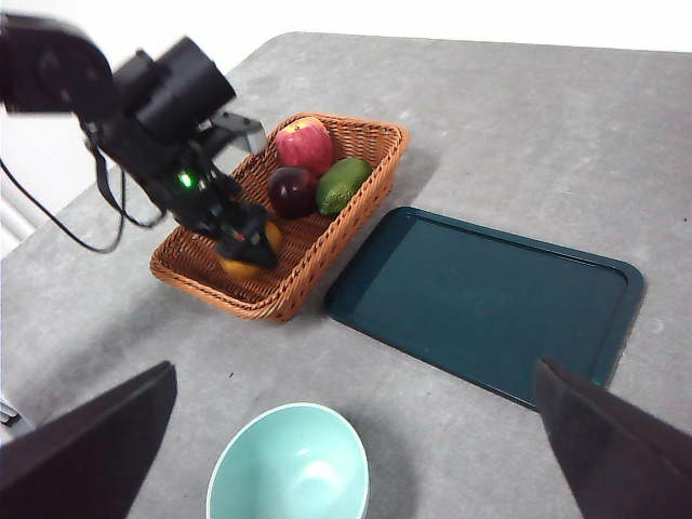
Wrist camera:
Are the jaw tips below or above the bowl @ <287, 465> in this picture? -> Above.
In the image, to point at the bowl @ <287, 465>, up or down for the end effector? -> Down.
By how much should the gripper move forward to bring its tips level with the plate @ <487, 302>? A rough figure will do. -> 30 centimeters.
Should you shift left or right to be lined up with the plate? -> Right.
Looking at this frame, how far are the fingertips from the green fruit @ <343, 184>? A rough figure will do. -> 43 centimeters.
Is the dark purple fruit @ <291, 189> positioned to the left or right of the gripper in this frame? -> Left.
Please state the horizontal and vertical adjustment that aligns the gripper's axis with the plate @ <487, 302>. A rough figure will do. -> 12 centimeters right and 13 centimeters down.
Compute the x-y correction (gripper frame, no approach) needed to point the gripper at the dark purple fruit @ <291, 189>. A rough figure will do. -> 7 centimeters left and 5 centimeters down.
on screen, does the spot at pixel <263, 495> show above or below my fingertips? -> Below.
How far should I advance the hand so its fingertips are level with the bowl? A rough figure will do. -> 21 centimeters.
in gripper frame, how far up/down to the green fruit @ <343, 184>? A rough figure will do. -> 5 centimeters down.
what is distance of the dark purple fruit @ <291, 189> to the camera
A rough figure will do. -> 55 centimeters.
